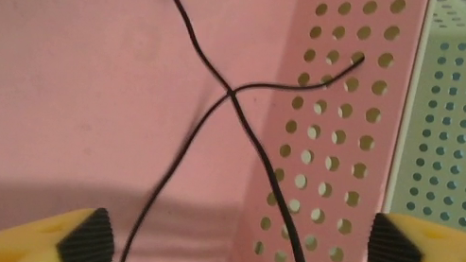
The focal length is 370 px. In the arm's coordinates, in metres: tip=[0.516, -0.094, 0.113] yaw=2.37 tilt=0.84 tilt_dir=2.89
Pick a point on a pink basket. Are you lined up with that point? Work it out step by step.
Pink basket: at (74, 86)
Spot straight below the gripper: (96, 161)
Error right in the picture ≈ -0.009 m
Error up in the picture ≈ 0.033 m
Picture right, in the arm's axes = (cos(yaw), sin(yaw)) = (cos(2.37), sin(2.37)) = (-0.717, 0.697)
Picture up, in the arm's axes = (-sin(yaw), cos(yaw)) = (-0.697, -0.717)
Move = error right × picture right + error up × picture up = -0.009 × (-0.717, 0.697) + 0.033 × (-0.697, -0.717) = (-0.017, -0.030) m
New position = tip + move = (0.516, -0.094) + (-0.017, -0.030) = (0.499, -0.124) m
Length of the move = √((-0.017)² + (-0.030)²) = 0.034 m
Lined up (within 0.02 m)? 0.034 ≥ 0.02, so no
